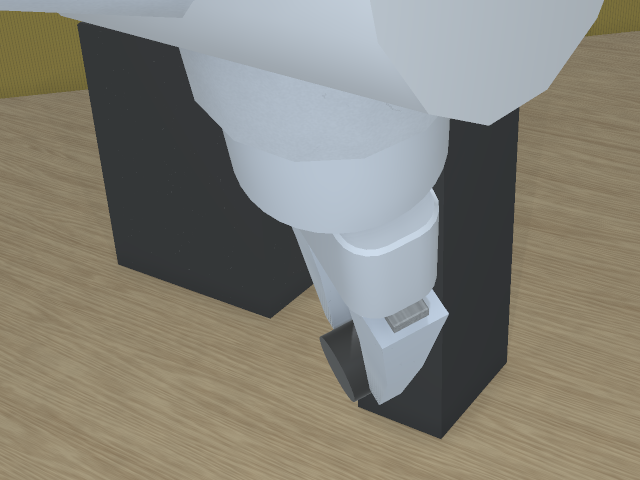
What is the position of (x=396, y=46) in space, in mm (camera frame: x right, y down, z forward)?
(14, -34, 182)

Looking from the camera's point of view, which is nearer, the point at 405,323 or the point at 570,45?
the point at 570,45

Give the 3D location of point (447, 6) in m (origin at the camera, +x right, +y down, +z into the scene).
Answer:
(0.024, -0.043, 0.191)

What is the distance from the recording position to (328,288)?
44.9 centimetres

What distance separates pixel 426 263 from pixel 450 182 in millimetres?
1332

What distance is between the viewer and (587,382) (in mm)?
2021

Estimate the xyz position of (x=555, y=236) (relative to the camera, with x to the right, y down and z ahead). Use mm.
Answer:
(576, -9, 2522)

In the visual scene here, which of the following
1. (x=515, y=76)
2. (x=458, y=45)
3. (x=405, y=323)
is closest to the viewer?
(x=458, y=45)

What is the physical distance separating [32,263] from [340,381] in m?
2.17

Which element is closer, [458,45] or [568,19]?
[458,45]

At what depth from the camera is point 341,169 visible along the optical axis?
0.931 feet

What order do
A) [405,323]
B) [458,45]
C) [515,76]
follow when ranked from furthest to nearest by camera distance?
[405,323] → [515,76] → [458,45]

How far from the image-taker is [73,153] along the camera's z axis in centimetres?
309.7

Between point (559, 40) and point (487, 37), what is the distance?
0.03 metres

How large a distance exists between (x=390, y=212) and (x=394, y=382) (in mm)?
123

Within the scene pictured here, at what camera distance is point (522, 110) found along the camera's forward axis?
3211 millimetres

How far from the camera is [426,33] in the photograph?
7.40 inches

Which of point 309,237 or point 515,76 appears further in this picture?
point 309,237

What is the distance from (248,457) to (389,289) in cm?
159.8

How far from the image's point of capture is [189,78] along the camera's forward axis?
27.5cm

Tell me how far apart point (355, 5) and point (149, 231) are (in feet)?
7.34

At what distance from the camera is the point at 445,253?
170.3 cm

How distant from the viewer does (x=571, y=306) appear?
2254 mm
